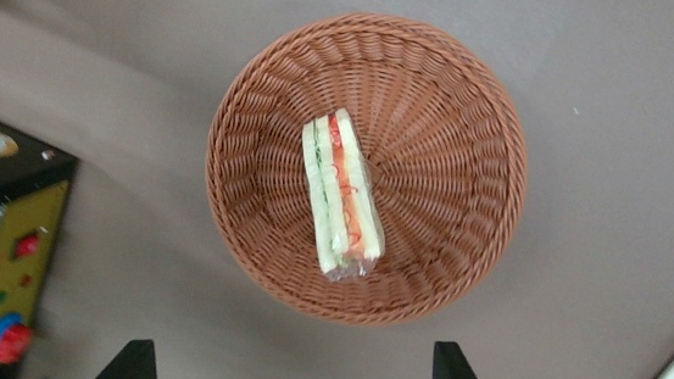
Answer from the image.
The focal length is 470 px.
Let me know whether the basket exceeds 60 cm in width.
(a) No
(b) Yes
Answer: (a) No
